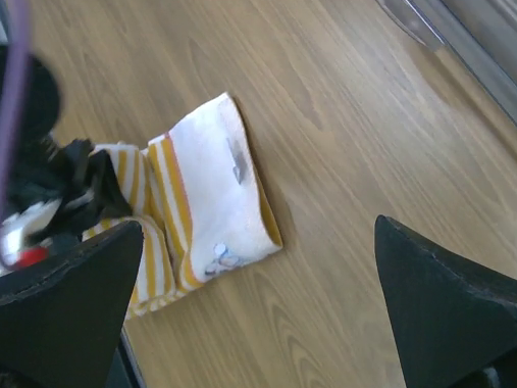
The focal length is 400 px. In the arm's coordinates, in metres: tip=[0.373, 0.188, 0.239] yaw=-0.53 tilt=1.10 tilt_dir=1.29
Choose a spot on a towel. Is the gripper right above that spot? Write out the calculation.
Towel: at (193, 190)
Where the gripper would land: (374, 235)
Error right in the image ≈ -0.187 m
Error up in the image ≈ 0.050 m
Image right, in the arm's axes = (cos(yaw), sin(yaw)) = (cos(-0.53), sin(-0.53)) = (0.863, -0.506)
Image up, in the arm's axes = (-sin(yaw), cos(yaw)) = (0.506, 0.863)
Move = error right * image right + error up * image up = -0.187 * (0.863, -0.506) + 0.050 * (0.506, 0.863) = (-0.136, 0.138) m
New position = tip + move = (0.373, 0.188) + (-0.136, 0.138) = (0.237, 0.326) m
Distance to move = sqrt((-0.136)^2 + 0.138^2) = 0.194 m
Lined up (within 0.02 m)? 0.194 >= 0.02, so no
